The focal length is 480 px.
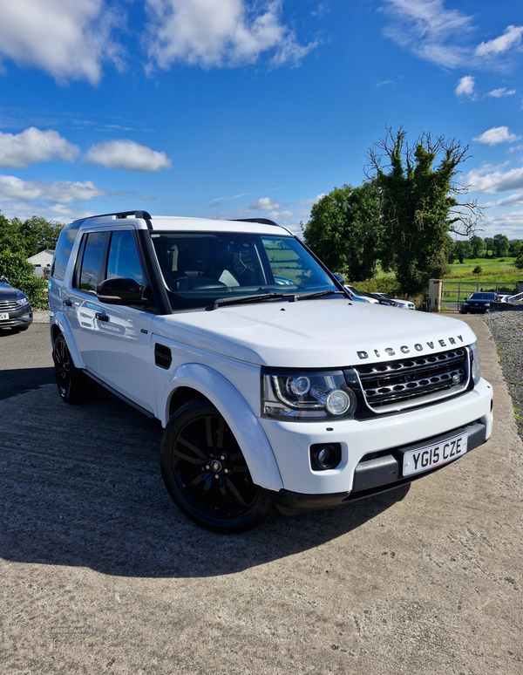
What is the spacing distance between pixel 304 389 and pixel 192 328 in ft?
2.84

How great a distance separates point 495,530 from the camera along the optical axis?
2.96m

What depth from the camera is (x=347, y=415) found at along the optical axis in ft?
7.75

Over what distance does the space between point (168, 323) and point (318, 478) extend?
140 cm

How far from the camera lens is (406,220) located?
31.8m

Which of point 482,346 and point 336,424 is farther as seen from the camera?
point 482,346

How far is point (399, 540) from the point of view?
2869mm

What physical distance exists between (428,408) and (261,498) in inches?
40.8

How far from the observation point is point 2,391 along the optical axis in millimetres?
6484

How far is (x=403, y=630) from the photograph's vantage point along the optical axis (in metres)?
2.18

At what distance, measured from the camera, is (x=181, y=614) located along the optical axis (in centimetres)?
228

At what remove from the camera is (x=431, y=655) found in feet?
6.69

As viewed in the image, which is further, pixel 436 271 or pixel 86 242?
pixel 436 271

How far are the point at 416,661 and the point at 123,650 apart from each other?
1250 millimetres

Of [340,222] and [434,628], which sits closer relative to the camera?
[434,628]

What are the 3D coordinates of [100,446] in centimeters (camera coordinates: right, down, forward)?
(-145, 99, 431)

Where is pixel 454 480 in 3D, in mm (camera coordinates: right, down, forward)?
(1474, 1088, 3654)

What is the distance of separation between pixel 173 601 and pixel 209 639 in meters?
0.31

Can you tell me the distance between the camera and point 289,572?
2590mm

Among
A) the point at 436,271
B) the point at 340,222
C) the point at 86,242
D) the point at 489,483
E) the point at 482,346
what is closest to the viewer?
the point at 489,483

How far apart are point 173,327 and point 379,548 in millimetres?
1805

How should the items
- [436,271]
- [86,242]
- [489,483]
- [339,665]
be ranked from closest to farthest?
[339,665]
[489,483]
[86,242]
[436,271]

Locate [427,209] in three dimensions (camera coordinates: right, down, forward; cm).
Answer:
(1079, -830, 3112)
